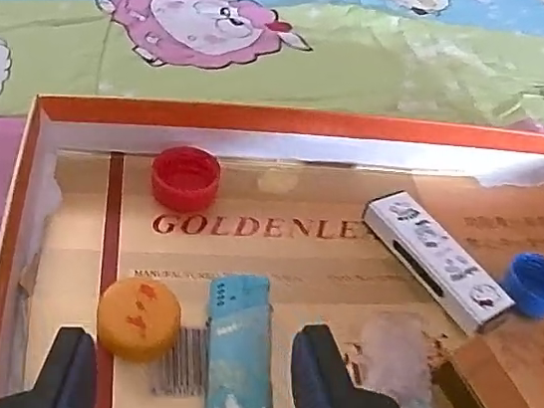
Looking at the blue cap at pixel 533,278 and the orange cap at pixel 140,313, what sits nearer the lens is the orange cap.
To grasp the orange cap at pixel 140,313, the gripper must open about 0.029 meters.
The estimated distance from the orange cap at pixel 140,313 to the blue cap at pixel 533,278 is 0.173 meters.
